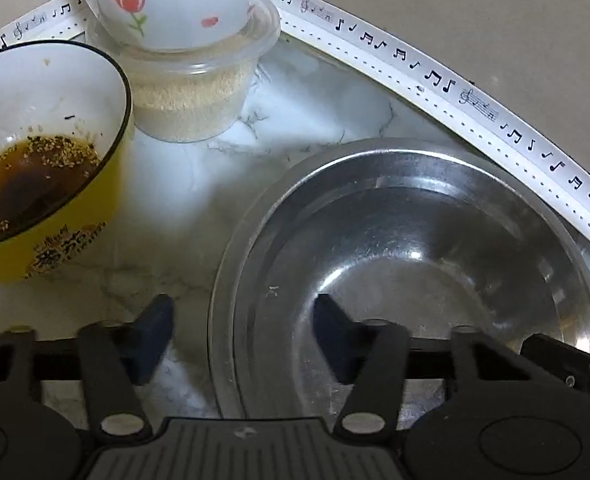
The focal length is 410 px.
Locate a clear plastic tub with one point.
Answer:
(192, 96)

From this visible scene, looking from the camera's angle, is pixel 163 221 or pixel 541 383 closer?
pixel 541 383

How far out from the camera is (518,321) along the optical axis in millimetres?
192

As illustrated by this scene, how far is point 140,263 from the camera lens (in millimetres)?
197

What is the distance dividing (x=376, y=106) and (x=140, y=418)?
21.2 cm

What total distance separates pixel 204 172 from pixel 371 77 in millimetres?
110

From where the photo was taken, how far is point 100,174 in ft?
0.439

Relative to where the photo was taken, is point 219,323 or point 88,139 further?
point 88,139

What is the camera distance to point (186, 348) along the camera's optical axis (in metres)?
0.180

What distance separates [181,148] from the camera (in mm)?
236

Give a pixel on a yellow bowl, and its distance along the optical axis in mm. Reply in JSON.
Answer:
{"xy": [1, 168], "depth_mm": 187}

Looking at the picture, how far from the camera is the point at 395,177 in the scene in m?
0.193

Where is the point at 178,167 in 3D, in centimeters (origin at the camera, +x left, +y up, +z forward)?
(6.7, 4.2, 22.9)

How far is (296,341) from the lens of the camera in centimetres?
18.5

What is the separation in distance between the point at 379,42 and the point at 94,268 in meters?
0.199

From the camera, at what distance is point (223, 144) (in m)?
0.243

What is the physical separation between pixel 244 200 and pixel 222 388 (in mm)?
121

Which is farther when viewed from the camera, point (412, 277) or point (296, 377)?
point (412, 277)

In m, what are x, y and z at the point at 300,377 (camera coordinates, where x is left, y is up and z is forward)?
(-0.004, -0.062, 0.180)

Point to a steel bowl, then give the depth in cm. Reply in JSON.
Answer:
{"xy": [412, 235], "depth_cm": 20.9}
